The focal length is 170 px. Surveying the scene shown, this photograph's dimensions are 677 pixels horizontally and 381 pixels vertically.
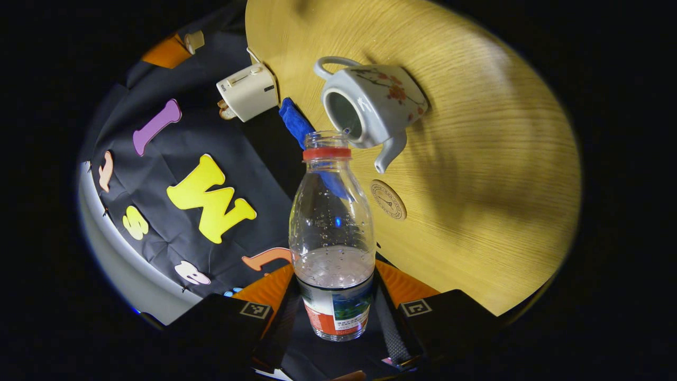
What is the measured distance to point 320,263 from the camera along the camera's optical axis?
87 millimetres

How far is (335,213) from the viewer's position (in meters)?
0.090

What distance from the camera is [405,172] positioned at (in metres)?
0.248

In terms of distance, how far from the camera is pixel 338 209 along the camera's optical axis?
9.0 centimetres

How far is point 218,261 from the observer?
0.575 m

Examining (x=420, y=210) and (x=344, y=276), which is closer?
(x=344, y=276)

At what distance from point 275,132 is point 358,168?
1.158ft

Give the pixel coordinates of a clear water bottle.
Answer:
[334, 222]

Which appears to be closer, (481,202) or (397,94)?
(397,94)

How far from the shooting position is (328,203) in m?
0.091

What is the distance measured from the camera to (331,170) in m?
0.094

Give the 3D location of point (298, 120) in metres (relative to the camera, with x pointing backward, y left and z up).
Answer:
(-0.445, 0.117, 0.240)

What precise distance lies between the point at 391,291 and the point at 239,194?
613mm

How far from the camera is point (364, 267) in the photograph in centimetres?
9.2

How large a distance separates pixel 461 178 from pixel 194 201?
79.7 centimetres

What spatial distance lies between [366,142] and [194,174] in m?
0.663

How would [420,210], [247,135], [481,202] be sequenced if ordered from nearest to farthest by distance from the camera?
[481,202] < [420,210] < [247,135]

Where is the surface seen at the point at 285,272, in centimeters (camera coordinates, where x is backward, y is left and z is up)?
(-11.0, 4.0, -6.9)

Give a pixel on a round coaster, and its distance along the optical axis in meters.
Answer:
(388,199), 0.360 meters
